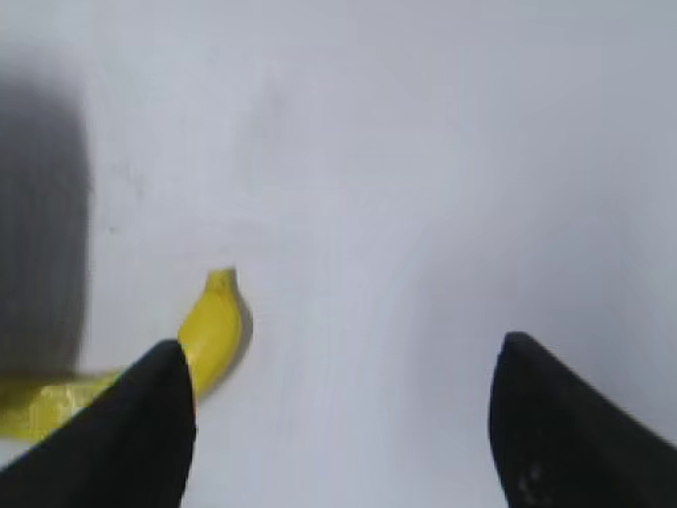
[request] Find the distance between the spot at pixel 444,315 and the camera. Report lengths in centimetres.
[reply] 34.3 centimetres.
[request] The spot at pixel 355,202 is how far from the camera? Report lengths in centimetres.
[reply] 33.9 centimetres.
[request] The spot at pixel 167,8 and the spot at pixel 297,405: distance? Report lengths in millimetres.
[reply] 215 millimetres.
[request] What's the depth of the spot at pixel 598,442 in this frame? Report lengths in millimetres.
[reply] 83 millimetres.
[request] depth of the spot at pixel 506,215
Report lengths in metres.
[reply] 0.338 metres.
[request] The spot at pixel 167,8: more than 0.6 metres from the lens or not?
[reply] No.
